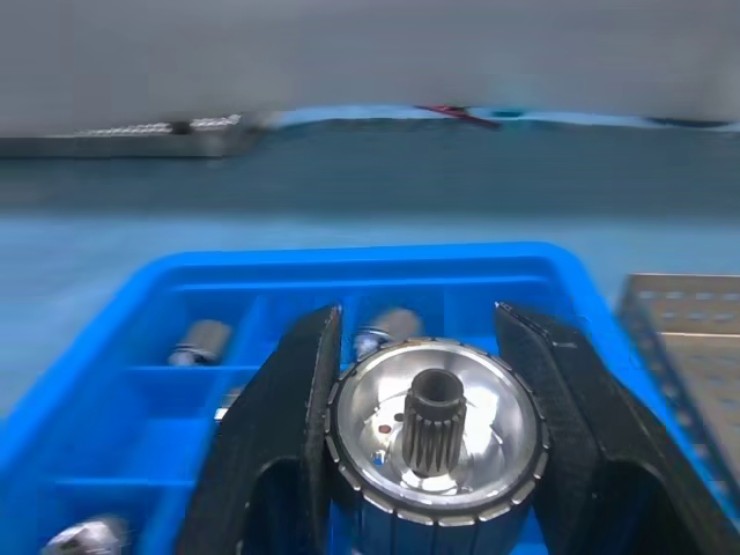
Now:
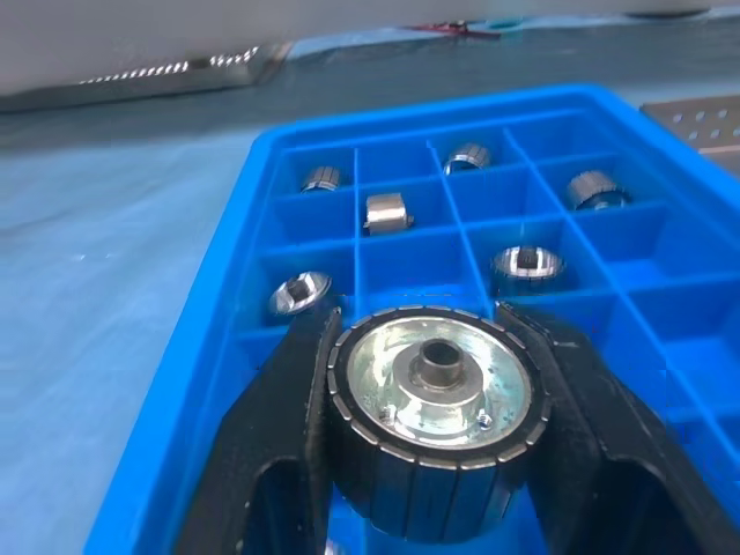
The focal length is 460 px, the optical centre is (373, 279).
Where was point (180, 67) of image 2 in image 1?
[158, 128]
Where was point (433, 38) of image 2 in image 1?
[431, 119]
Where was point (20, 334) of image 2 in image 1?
out of view
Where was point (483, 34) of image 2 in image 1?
[485, 121]
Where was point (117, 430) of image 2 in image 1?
out of view
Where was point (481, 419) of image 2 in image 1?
moved
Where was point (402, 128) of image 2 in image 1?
[318, 280]
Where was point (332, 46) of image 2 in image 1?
[325, 117]
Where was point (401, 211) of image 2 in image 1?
hidden
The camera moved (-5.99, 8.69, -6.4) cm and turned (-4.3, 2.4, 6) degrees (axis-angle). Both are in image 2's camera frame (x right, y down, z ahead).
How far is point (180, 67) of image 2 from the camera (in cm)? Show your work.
Same point in image 1: (158, 128)
Lens distortion: small
With the camera's turn undone = (158, 128) rotated by (4.3, -2.4, -6) degrees = (111, 111)
Shift in x = 111 - 180 = -69 px
Pixels from centre = 111 - 373 = -262 px
Depth = (focal length × move right - pixels from centre × move ahead) / shift = (460 × (-5.99) - (-262) × (-6.4)) / (-69) = (-2755.4 - 1676.8) / (-69) = -4432.2 / (-69) = 64.2 cm
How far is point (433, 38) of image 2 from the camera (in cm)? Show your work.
Same point in image 1: (431, 119)
Lens distortion: small
With the camera's turn undone = (431, 119) rotated by (4.3, -2.4, -6) degrees = (394, 76)
Shift in x = 394 - 433 = -39 px
Pixels from centre = 394 - 373 = 21 px
Depth = (focal length × move right - pixels from centre × move ahead) / shift = (460 × (-5.99) - 21 × (-6.4)) / (-39) = (-2755.4 - (-134.4)) / (-39) = -2621 / (-39) = 67.2 cm
